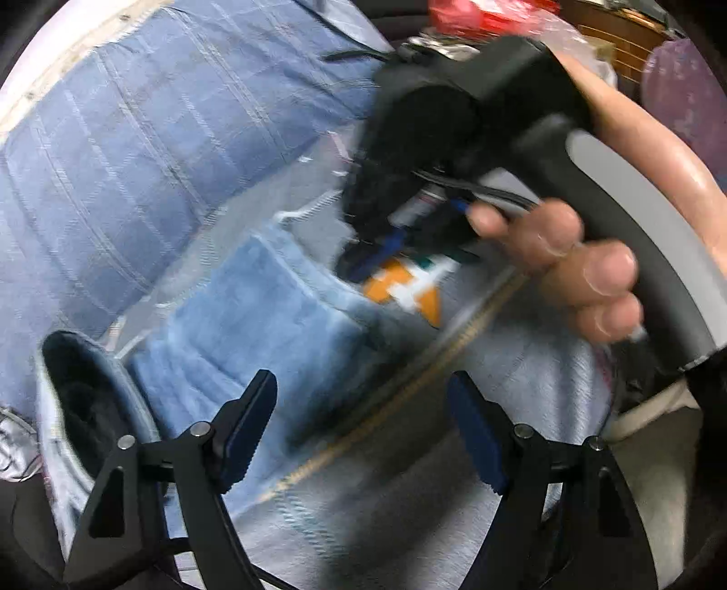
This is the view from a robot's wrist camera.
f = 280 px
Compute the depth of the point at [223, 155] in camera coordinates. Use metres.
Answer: Approximately 0.370 metres.
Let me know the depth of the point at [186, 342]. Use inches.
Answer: The depth is 9.1 inches.
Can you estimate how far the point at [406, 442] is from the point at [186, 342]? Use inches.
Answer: They're about 8.6 inches apart.
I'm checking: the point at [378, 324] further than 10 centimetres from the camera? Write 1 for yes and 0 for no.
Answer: 1
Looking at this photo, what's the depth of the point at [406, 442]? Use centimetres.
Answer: I'd say 15.4 centimetres.
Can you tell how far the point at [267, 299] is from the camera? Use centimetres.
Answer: I'd estimate 23.3 centimetres.
